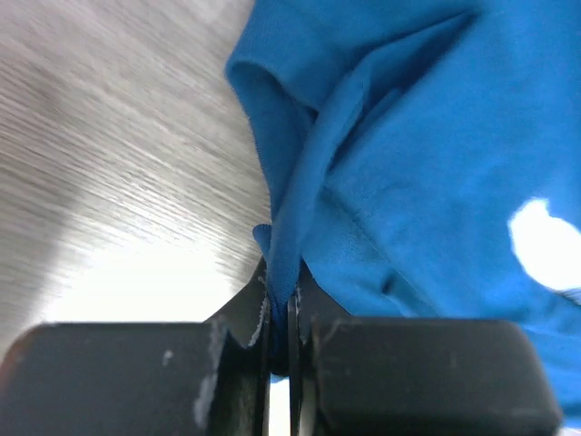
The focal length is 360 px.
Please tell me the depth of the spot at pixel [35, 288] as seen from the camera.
5.9 inches

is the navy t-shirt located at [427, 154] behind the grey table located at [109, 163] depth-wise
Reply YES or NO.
YES

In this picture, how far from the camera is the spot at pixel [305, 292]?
4.0 inches

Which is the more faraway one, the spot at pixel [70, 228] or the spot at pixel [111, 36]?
The spot at pixel [70, 228]

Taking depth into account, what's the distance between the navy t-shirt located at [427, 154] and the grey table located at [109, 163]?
5.3 inches

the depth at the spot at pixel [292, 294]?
4.0 inches

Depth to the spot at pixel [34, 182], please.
5.1 inches

